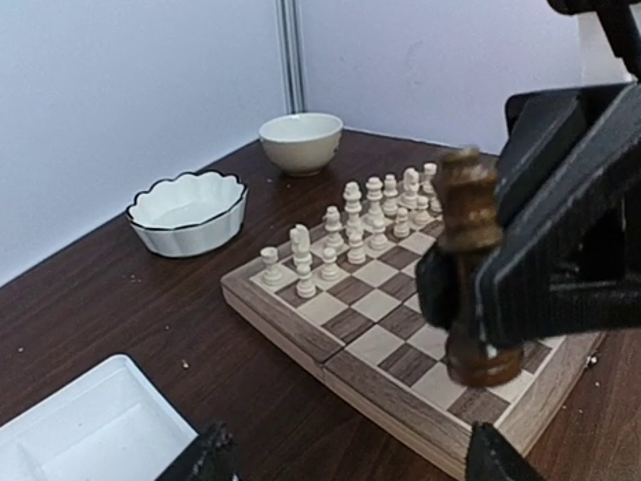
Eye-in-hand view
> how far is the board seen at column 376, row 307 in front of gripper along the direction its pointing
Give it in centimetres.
23.0 centimeters
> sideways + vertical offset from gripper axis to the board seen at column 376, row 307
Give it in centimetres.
right by 1.9 centimeters, down by 13.1 centimeters
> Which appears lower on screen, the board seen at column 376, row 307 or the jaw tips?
the jaw tips
